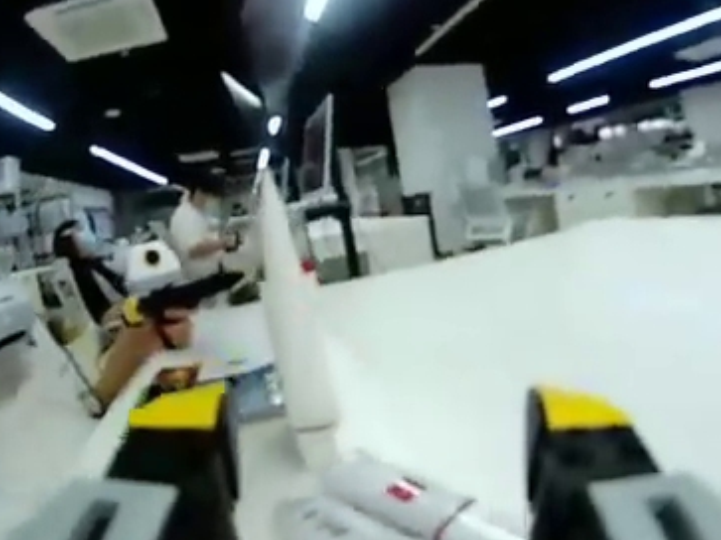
1. Point (104, 153) and point (132, 348): distance, in cm? Format: JSON
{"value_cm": 593.4}
2. From where this photo was taken, how far away is point (479, 292), in cm? Format: JSON
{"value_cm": 59.6}
3. Let me know whether point (328, 451) is farther from the camera than 50 cm. Format: JSON
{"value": false}
4. How do point (104, 153) and point (676, 245) compare, which is closer to the camera? Format: JSON
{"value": "point (676, 245)"}
5. Can you tell how far point (132, 348) is from the camera, in cm? Format: JSON
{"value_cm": 52.3}
